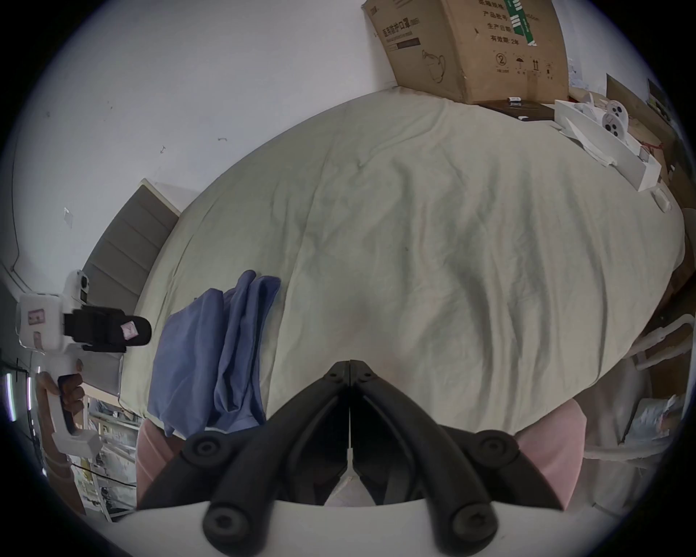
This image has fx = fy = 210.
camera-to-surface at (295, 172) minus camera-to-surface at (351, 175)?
It's 0.099 metres farther away.

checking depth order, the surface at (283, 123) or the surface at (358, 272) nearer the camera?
That would be the surface at (358, 272).

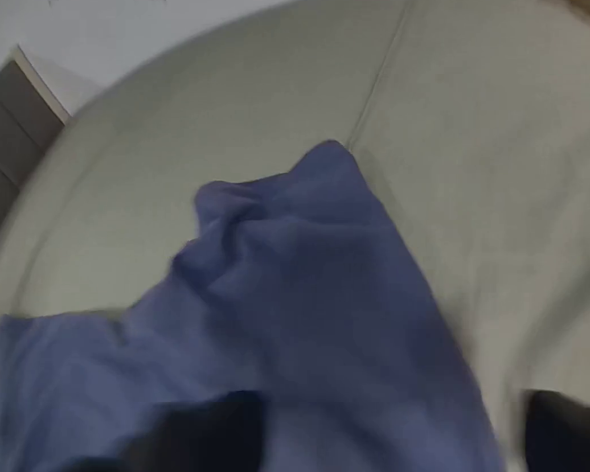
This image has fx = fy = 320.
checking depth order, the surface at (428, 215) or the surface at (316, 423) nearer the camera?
That would be the surface at (316, 423).

